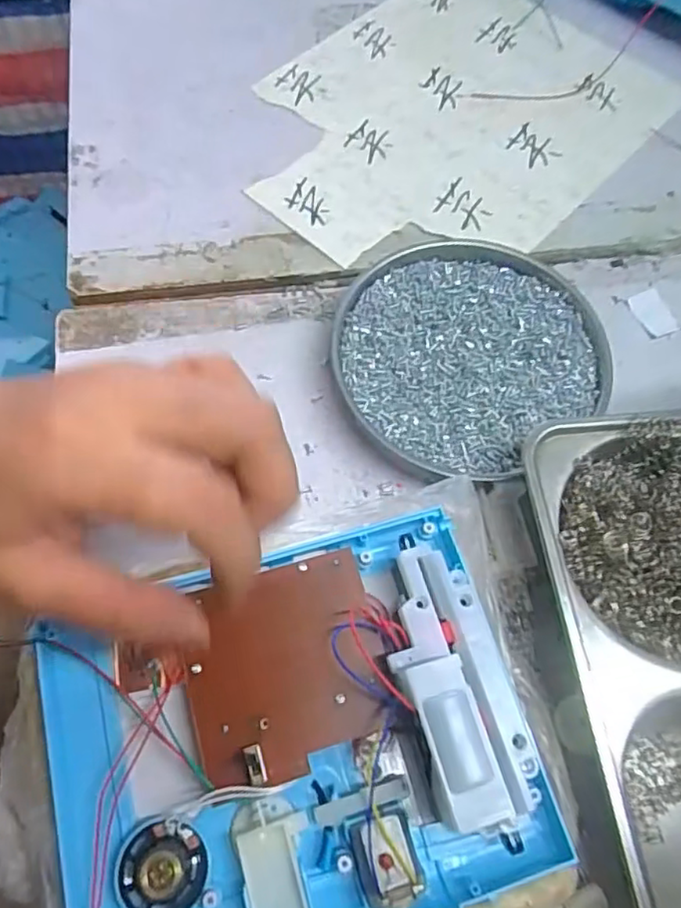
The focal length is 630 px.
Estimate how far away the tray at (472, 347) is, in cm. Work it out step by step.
Opposite edges: (330, 364), (613, 366)
Real size ≈ 14.6 cm
Size in pixels = √((613 - 330)² + (366 - 364)²) = 283 px
Distance from the camera = focal length · real size / size in pixels = 630 · 14.6 / 283 = 32.5 cm
